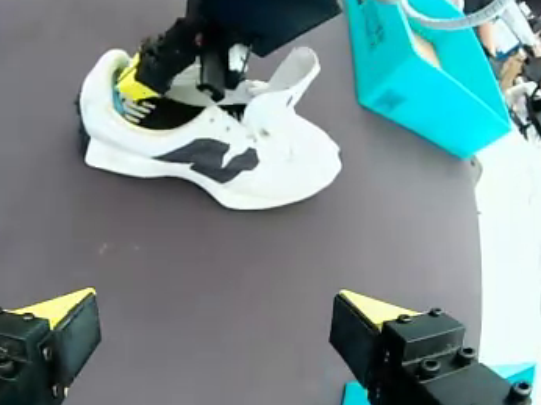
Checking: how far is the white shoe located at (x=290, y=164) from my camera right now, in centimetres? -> 33.6
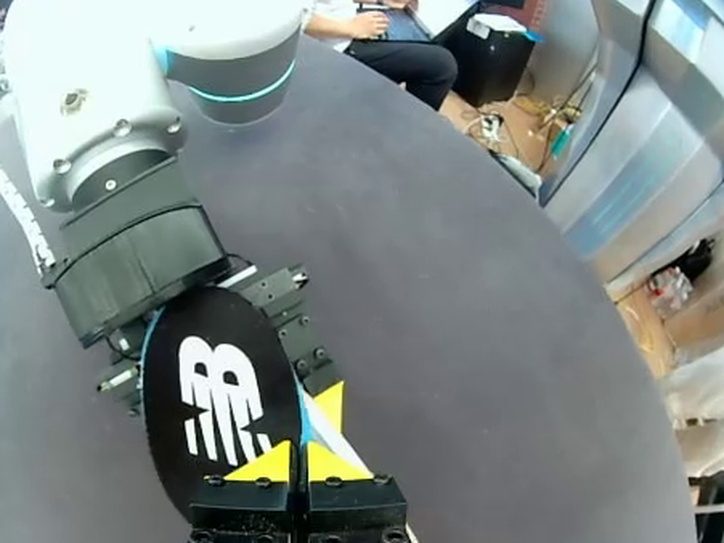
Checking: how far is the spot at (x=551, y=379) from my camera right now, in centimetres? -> 26.9
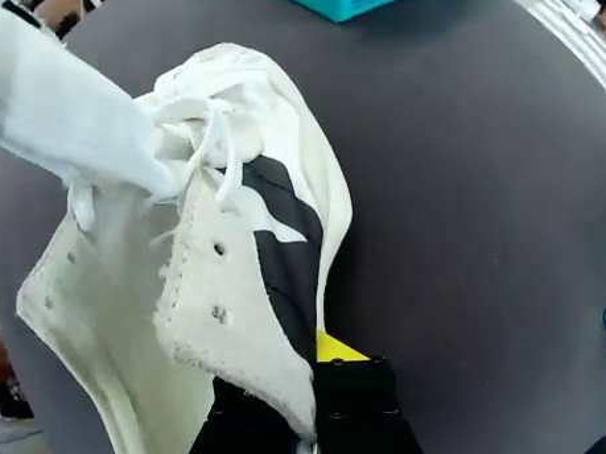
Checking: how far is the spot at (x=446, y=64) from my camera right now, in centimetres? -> 20.9
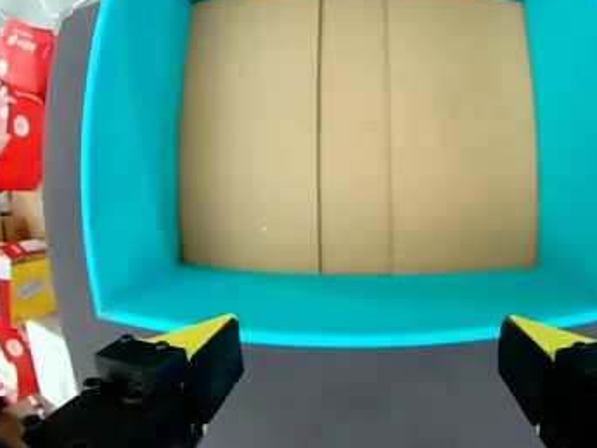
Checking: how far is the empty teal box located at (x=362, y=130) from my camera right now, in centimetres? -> 32.0
